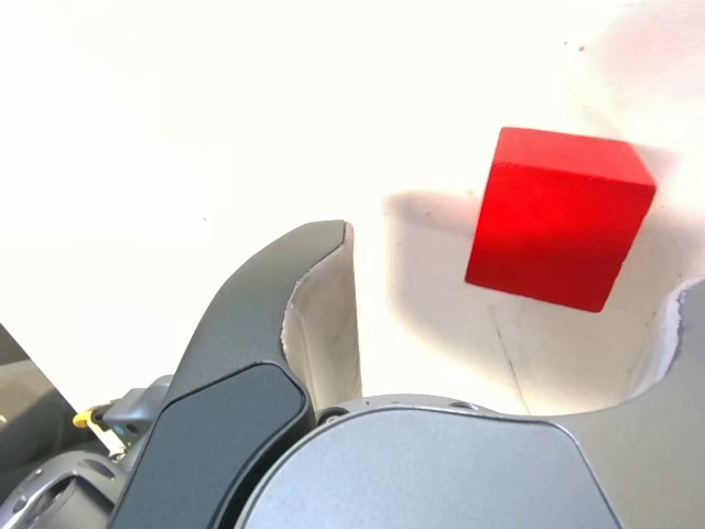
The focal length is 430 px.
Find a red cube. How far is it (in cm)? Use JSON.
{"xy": [560, 215], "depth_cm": 11.4}
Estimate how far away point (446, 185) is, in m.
0.163
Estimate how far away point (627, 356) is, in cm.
17.2
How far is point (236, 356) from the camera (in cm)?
7.7
